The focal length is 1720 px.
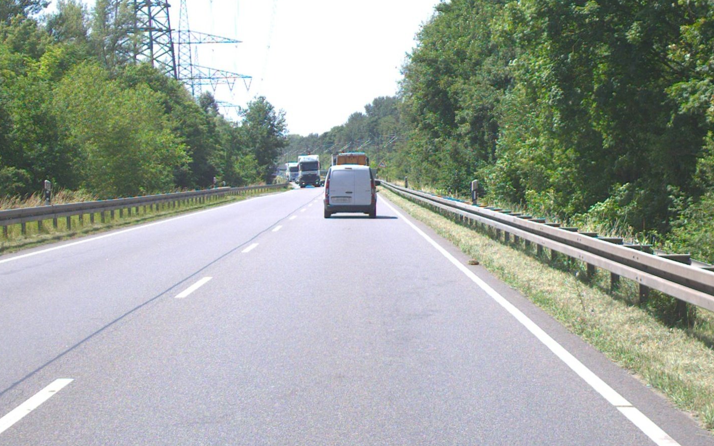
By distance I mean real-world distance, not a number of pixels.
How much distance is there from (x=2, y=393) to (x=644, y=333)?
603 cm

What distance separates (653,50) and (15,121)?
83.8 feet

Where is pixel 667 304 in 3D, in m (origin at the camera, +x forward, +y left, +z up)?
(16.04, -2.89, -0.75)

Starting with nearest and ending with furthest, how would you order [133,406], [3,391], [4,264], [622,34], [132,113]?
[133,406], [3,391], [4,264], [622,34], [132,113]

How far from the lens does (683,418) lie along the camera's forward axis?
10.6m

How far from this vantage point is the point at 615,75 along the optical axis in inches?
1810

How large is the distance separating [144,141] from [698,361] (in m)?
66.8

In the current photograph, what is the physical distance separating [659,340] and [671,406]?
12.3 ft

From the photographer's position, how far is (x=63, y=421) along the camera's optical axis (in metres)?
10.3

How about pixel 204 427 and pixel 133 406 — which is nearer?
pixel 204 427

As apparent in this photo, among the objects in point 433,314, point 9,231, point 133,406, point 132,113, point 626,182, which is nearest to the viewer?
point 133,406

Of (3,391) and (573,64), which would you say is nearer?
(3,391)

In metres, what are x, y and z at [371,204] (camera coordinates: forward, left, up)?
(55.82, -0.45, 0.60)

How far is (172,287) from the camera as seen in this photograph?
863 inches

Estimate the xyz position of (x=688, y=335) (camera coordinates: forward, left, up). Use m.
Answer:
(14.69, -2.82, -0.95)

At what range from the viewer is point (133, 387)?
39.1 ft

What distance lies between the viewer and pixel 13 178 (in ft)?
178

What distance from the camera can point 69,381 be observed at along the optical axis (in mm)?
12176

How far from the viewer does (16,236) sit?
3524cm

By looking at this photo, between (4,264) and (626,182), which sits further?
(626,182)

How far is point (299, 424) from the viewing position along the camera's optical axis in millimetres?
10384

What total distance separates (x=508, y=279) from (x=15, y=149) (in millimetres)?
40336

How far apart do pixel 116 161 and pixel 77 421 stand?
212ft
